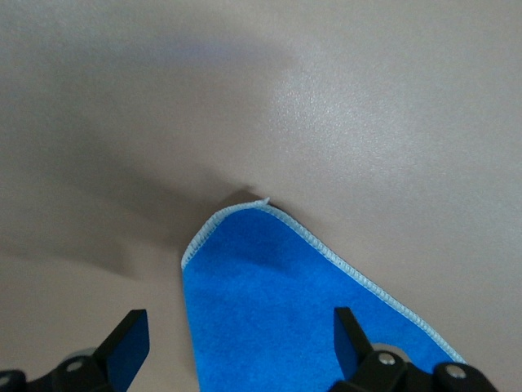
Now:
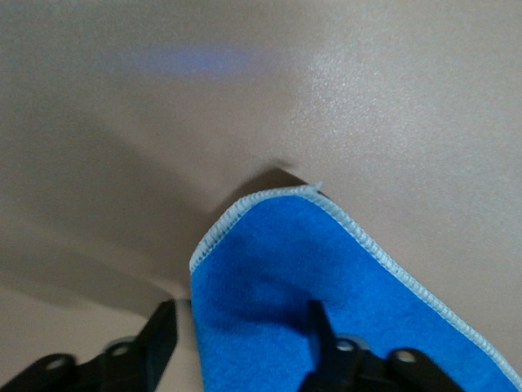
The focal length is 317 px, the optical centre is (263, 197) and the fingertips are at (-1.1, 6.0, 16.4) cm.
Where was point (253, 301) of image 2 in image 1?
[230, 290]
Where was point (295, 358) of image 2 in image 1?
[266, 334]
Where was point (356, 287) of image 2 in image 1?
[310, 278]
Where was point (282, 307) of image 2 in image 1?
[253, 294]
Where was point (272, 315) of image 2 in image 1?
[246, 301]
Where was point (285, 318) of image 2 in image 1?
[256, 303]
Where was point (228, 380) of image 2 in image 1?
[213, 350]
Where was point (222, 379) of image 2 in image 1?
[208, 349]
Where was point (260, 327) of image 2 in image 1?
[236, 309]
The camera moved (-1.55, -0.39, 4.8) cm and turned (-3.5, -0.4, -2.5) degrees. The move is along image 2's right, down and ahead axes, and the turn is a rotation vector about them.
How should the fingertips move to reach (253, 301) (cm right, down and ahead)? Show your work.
In image 1: (230, 290)
Lens distortion: small
Without the rotation = (230, 290) rotated by (3.5, 0.4, 2.5) degrees = (229, 268)
Disparity in y = 268 − 301 = -33 px
Pixels from centre = 268 − 197 = 71 px
Depth = (focal length × move down − pixels from centre × move ahead) ÷ disparity = (317 × (-0.39) − 71 × 4.8) ÷ (-33) = (-123.63 − 340.8) ÷ (-33) = -464.43 ÷ (-33) = 14.1 cm
Right of the camera = (x − centre x) × depth ÷ focal length = (253 − 263) × 14.1 ÷ 317 = -0.4 cm
Down from the camera = (y − centre y) × depth ÷ focal length = (301 − 197) × 14.1 ÷ 317 = 4.6 cm
Offset = (right, down, depth) − fingertips = (-0.4, 4.6, 14.1) − (-1.1, 6.0, 16.4) = (0.7, -1.4, -2.3) cm
Would closing now pinch that exact spot? maybe
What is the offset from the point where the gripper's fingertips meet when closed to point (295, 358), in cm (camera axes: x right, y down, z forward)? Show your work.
In image 1: (266, 334)
Lens distortion: small
Without the rotation = (266, 334) rotated by (3.5, 0.4, 2.5) degrees = (263, 312)
Disparity in y = 312 − 358 = -46 px
Pixels from centre = 312 − 197 = 115 px
Depth = (focal length × move down − pixels from centre × move ahead) ÷ disparity = (317 × (-0.39) − 115 × 4.8) ÷ (-46) = (-123.63 − 552) ÷ (-46) = -675.63 ÷ (-46) = 14.7 cm
Right of the camera = (x − centre x) × depth ÷ focal length = (295 − 263) × 14.7 ÷ 317 = 1.5 cm
Down from the camera = (y − centre y) × depth ÷ focal length = (358 − 197) × 14.7 ÷ 317 = 7.5 cm
Offset = (right, down, depth) − fingertips = (1.5, 7.5, 14.7) − (-1.1, 6.0, 16.4) = (2.6, 1.5, -1.7) cm
Would closing now pinch that exact spot? maybe
